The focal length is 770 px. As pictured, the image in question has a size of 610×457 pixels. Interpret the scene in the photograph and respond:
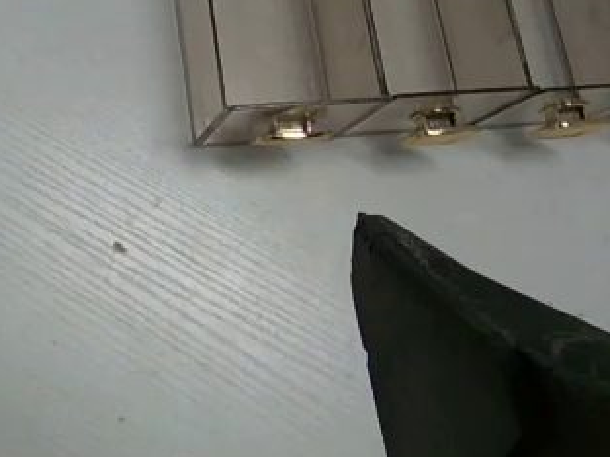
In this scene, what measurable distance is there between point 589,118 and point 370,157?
125 millimetres

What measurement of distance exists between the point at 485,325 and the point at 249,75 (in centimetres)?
33.0

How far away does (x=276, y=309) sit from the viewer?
39.2cm

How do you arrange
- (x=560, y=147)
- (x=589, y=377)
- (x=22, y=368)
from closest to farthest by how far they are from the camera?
(x=589, y=377)
(x=22, y=368)
(x=560, y=147)

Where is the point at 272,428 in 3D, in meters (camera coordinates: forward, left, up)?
(0.381, 0.017, -0.095)

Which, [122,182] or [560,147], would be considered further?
[560,147]

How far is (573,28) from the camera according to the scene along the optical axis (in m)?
0.48

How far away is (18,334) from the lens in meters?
0.34

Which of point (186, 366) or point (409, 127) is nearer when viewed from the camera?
point (186, 366)

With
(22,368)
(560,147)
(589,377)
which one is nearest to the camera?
(589,377)

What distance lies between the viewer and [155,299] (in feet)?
1.21

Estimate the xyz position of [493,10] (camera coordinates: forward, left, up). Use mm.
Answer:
(468, -110, 129)

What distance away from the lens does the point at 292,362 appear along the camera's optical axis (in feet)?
1.28

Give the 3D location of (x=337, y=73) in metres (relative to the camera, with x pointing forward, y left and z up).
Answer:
(0.423, -0.017, 0.085)

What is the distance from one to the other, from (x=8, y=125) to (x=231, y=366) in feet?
0.52

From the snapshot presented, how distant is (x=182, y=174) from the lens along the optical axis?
15.17 inches

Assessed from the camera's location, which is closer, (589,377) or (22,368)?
(589,377)

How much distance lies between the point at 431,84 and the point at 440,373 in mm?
358

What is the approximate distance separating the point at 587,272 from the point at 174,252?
0.763 ft

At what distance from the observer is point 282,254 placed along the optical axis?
0.40 metres

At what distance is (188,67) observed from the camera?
396mm

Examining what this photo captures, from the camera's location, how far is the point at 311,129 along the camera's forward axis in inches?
15.18
